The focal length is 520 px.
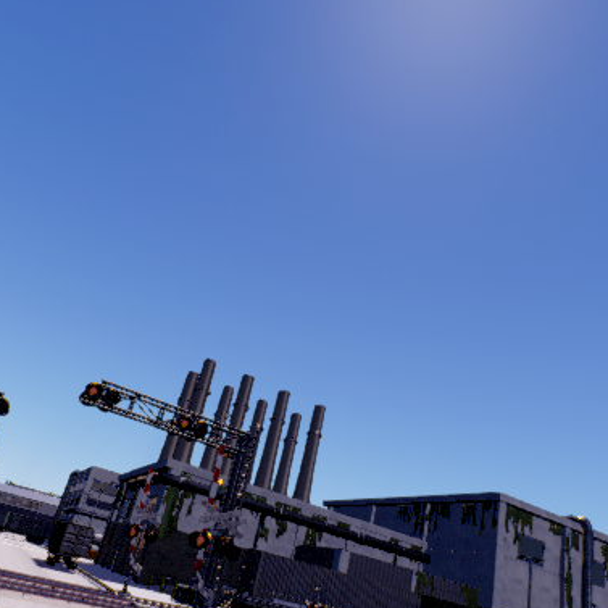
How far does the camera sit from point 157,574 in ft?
133

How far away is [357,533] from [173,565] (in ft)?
62.4

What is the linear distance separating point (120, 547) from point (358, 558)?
24.6 metres

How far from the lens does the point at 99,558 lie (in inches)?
2162

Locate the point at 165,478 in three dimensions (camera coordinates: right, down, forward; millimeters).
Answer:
(-12261, 15827, 42775)

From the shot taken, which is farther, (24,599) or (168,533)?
(168,533)

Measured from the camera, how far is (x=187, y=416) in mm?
22389

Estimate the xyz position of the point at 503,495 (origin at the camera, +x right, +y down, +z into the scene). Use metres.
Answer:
(19.54, 19.53, 49.33)

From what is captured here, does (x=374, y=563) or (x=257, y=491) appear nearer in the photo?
(x=374, y=563)

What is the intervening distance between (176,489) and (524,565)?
3511 cm

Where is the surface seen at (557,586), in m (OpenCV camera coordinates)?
(25.82, 29.47, 50.14)

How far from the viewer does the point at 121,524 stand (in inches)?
2117

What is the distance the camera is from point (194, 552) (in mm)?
42700

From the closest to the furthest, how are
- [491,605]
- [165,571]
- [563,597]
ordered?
[165,571]
[491,605]
[563,597]

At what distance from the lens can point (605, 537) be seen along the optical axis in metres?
54.9

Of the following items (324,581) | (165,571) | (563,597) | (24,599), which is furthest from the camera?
(563,597)

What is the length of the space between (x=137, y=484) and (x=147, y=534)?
19.9 metres

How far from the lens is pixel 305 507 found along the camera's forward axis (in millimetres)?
48800

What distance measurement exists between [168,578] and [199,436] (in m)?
23.3

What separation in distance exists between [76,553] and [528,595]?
3879cm

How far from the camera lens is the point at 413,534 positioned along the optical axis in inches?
2255

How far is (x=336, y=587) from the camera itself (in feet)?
97.8
